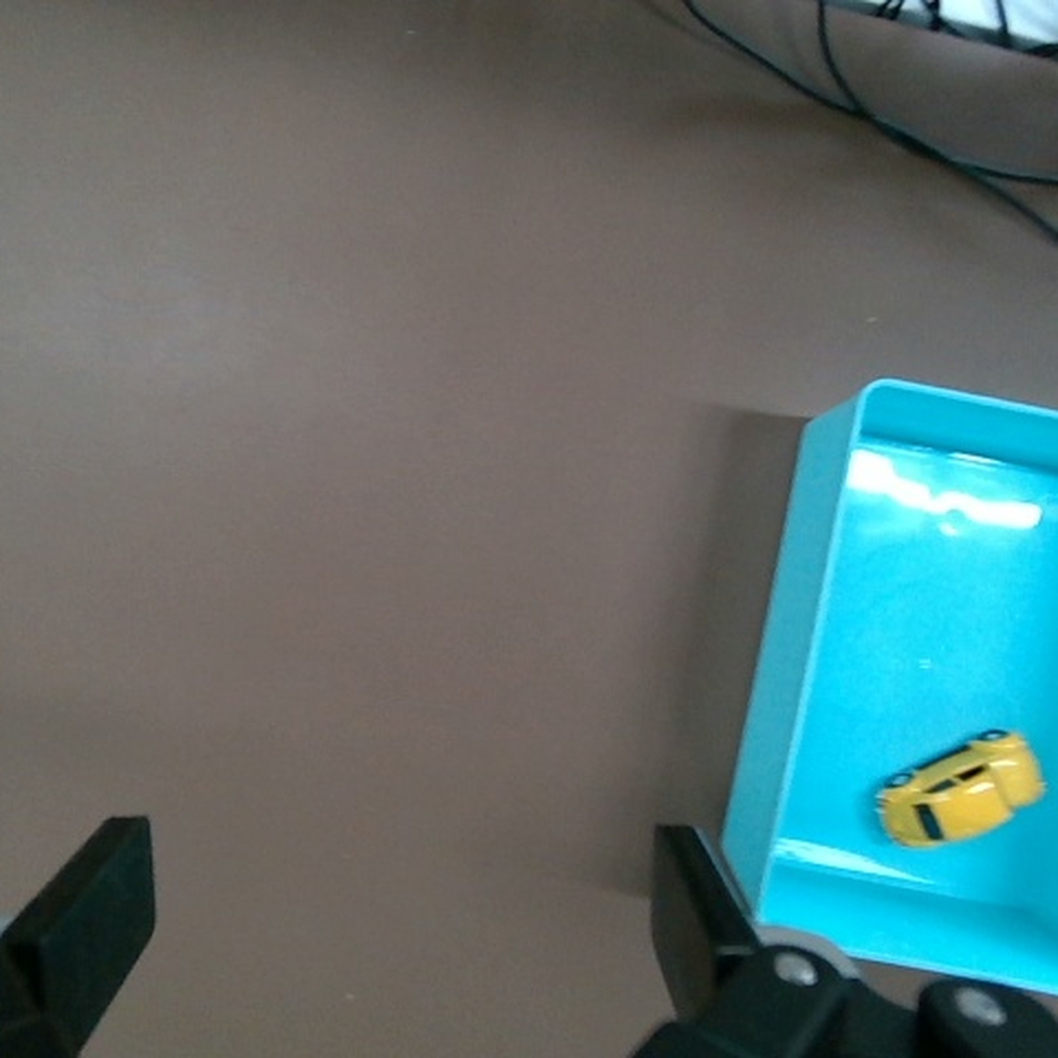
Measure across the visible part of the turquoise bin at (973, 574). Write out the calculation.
Actual size ≈ 32.0 cm
Edge pixels: (934, 968), (1044, 410)
Apparent size = sqrt((1044 - 934)^2 + (968 - 410)^2) = 569 px
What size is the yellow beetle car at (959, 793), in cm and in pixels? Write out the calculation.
Actual size ≈ 10.3 cm
Edge pixels: (887, 828), (1035, 758)
Apparent size = sqrt((1035 - 887)^2 + (828 - 758)^2) = 164 px
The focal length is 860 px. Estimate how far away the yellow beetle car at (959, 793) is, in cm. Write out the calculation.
Depth = focal length * actual size / apparent size = 860 * 10.3 / 164 = 54.0 cm
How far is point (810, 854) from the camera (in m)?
0.571
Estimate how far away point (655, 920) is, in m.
0.143
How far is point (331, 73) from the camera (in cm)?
56.6
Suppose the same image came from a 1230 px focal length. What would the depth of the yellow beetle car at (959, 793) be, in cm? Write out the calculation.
Depth = focal length * actual size / apparent size = 1230 * 10.3 / 164 = 77.2 cm
